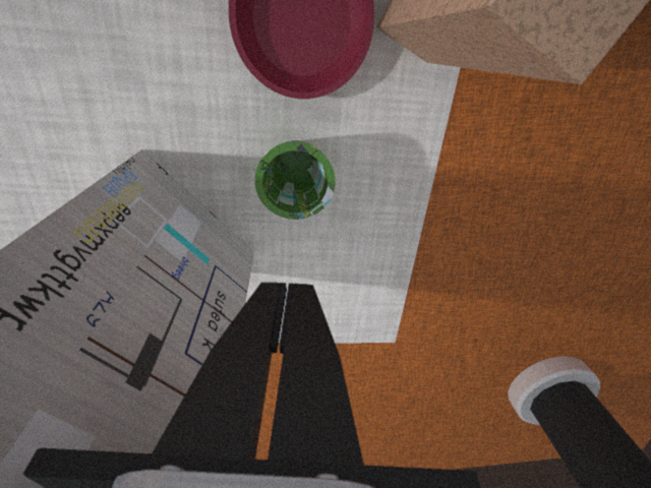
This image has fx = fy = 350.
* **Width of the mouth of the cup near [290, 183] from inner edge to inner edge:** 3.9 cm
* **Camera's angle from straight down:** 30°
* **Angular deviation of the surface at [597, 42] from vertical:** 90°
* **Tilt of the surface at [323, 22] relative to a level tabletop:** 0°
